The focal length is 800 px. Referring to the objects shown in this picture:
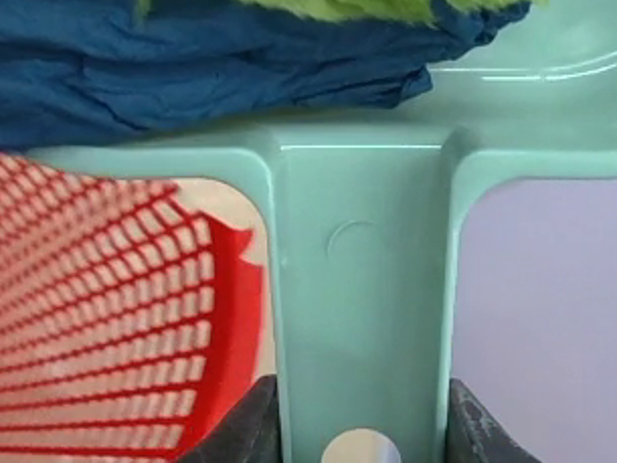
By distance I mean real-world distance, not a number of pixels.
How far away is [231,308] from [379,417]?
142mm

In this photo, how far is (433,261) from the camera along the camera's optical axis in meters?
0.11

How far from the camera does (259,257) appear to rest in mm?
263

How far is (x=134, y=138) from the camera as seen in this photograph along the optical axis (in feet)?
0.36

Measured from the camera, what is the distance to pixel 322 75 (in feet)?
0.36

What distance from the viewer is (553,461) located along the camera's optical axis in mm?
484

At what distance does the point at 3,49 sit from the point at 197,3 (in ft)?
0.08

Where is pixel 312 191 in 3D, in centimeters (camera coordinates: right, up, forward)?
(0.1, 0.5, 11.2)

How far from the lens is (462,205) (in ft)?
0.35

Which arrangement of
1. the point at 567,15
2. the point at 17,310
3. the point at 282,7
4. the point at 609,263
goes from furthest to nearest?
1. the point at 609,263
2. the point at 17,310
3. the point at 567,15
4. the point at 282,7

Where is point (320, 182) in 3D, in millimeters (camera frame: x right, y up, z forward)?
(2, 7, 112)

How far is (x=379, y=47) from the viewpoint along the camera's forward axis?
4.24 inches

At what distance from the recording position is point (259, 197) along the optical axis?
4.28 inches

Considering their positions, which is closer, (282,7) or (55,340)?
(282,7)

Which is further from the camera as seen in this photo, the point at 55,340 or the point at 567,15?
the point at 55,340

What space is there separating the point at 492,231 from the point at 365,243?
50.0 centimetres

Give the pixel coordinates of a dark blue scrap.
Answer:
(94,43)

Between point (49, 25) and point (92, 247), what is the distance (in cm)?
22.2
